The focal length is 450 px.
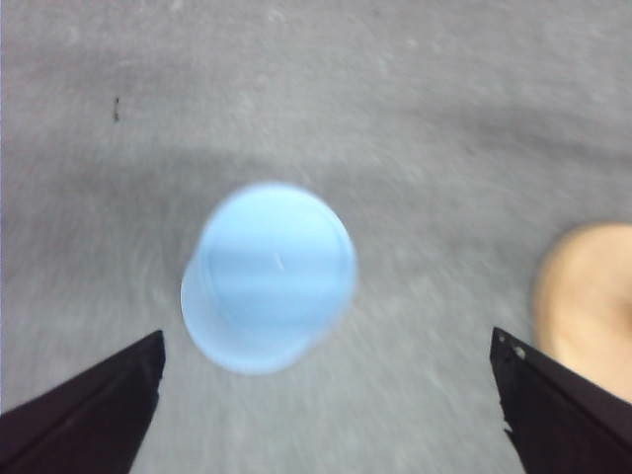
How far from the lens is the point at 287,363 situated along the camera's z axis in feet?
0.864

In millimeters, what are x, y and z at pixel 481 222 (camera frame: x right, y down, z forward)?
(106, -9, 312)

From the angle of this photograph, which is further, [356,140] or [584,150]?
[584,150]

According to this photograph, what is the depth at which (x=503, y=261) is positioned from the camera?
1.011ft

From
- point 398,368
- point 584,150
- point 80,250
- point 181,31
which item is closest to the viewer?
point 80,250

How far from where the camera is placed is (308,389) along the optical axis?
262 mm

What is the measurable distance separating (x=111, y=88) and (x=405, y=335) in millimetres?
239

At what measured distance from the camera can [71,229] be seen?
0.839ft

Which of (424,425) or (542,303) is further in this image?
(542,303)

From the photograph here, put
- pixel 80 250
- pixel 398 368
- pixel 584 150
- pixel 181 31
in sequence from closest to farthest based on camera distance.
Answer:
pixel 80 250, pixel 398 368, pixel 181 31, pixel 584 150

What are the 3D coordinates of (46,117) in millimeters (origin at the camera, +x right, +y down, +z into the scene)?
(-167, -71, 267)

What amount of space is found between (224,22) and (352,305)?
0.687ft

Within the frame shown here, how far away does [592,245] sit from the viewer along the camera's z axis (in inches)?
12.31

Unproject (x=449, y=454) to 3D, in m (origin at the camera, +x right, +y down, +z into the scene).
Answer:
(0.072, 0.131, 0.270)

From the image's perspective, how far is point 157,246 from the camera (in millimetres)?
263

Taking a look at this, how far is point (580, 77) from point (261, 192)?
31.7 cm

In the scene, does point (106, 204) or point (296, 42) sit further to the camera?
point (296, 42)

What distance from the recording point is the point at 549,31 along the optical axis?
14.42 inches

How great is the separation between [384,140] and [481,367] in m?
0.163

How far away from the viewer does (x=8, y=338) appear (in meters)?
0.236

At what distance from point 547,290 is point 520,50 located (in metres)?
0.190

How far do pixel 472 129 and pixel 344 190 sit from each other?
0.110 m

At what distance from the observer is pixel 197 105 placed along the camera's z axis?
28.9 centimetres
